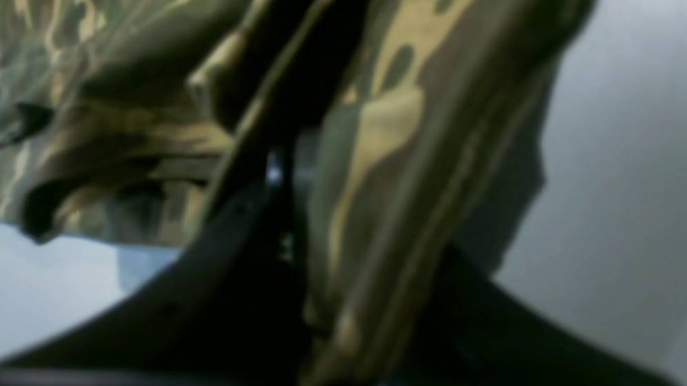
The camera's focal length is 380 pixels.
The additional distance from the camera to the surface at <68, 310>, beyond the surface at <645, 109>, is 0.129 meters.
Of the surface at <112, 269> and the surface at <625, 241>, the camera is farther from the surface at <112, 269>.
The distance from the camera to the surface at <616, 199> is 0.104 meters.
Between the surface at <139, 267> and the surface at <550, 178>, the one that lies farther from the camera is the surface at <139, 267>.
